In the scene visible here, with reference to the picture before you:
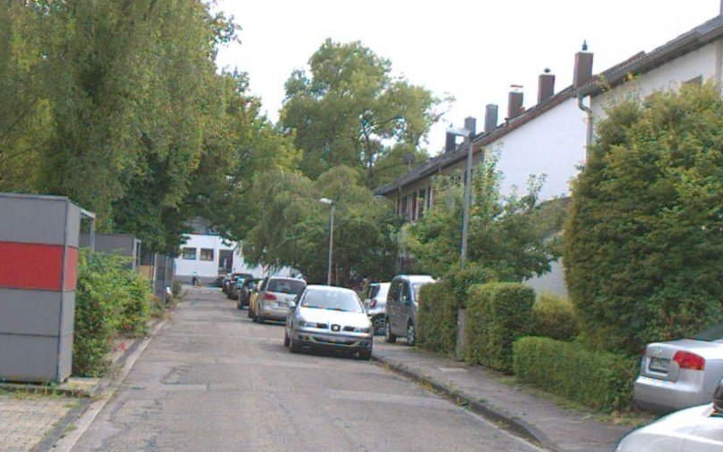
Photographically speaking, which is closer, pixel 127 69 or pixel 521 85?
pixel 127 69

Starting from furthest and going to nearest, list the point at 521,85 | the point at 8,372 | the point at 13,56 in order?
1. the point at 521,85
2. the point at 13,56
3. the point at 8,372

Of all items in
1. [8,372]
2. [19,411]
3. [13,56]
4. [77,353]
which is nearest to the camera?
[19,411]

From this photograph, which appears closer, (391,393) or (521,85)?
(391,393)

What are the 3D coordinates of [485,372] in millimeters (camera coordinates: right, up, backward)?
(2142, -2436, -25345)

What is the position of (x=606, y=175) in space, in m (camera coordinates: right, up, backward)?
(3.33, 0.66, -20.08)

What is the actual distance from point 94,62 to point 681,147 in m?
18.4

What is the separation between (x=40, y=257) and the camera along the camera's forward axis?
1774 centimetres

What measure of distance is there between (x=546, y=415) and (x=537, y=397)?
2.82 m

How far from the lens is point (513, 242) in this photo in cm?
3229

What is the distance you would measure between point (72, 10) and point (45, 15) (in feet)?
2.27

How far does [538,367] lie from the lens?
2251 centimetres

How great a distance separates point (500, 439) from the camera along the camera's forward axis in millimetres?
15419

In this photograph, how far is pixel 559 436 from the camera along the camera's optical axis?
16032 millimetres

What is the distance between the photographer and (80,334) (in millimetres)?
20908

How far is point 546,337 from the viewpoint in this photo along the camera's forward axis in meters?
22.0

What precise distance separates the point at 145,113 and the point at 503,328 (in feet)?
35.6

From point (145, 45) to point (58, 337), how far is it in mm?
15029

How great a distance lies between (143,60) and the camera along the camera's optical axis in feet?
102

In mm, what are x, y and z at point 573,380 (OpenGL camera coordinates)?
(2950, -2057, -20369)

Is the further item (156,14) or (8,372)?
(156,14)

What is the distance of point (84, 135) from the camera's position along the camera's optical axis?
33552mm

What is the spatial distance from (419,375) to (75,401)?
32.1ft
